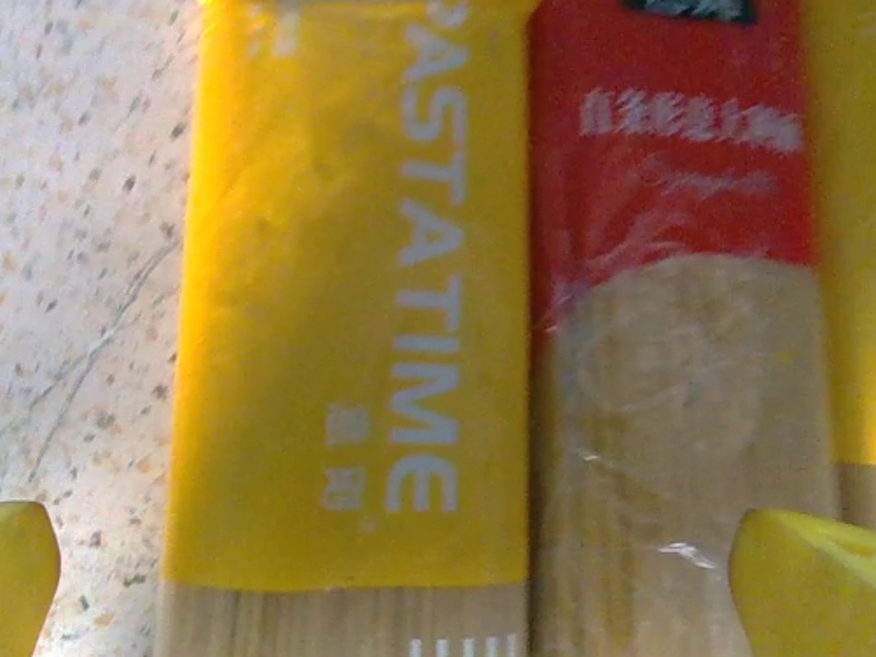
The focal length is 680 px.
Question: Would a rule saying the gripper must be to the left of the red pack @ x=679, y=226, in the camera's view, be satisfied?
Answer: yes

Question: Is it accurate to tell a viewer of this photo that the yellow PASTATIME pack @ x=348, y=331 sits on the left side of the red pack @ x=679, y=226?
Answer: yes

